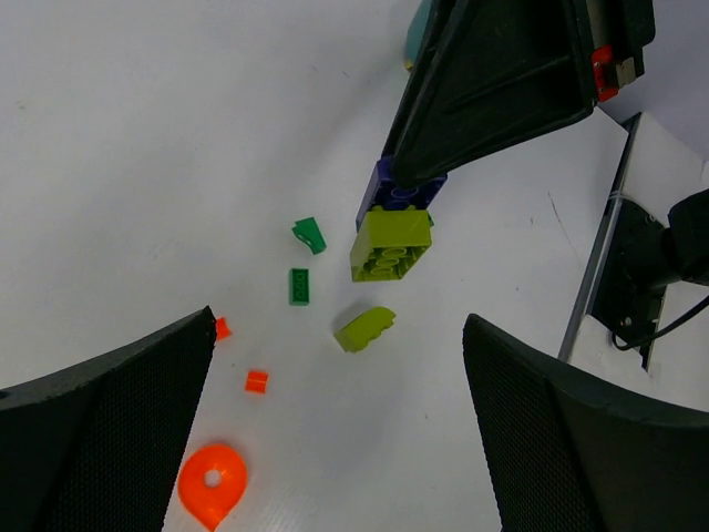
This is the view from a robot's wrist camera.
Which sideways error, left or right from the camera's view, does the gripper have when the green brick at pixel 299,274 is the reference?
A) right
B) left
A)
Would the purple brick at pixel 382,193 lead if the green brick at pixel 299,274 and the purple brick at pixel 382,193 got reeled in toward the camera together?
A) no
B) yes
B)
